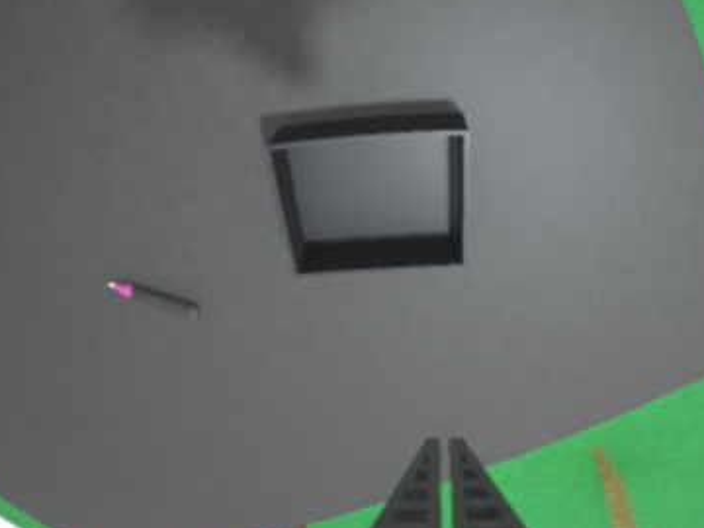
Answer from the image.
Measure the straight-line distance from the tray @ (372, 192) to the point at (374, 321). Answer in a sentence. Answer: A string stretched from the tray @ (372, 192) to the point at (374, 321) would measure 135 millimeters.
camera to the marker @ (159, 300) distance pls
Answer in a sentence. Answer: The marker @ (159, 300) has a depth from the camera of 444 millimeters.
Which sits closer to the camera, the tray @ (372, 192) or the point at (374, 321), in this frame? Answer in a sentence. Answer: From the camera's viewpoint, the closer of the tray @ (372, 192) and the point at (374, 321) is the tray @ (372, 192).
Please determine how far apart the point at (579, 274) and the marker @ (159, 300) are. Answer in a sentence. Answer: The marker @ (159, 300) lies at a distance from the point at (579, 274) of about 396 millimeters.
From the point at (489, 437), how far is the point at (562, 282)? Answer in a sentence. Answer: Taking depth into account, the point at (489, 437) and the point at (562, 282) are 242 millimeters apart.
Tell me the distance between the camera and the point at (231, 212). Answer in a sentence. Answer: Judging by eye, the point at (231, 212) is 398 millimeters from the camera.
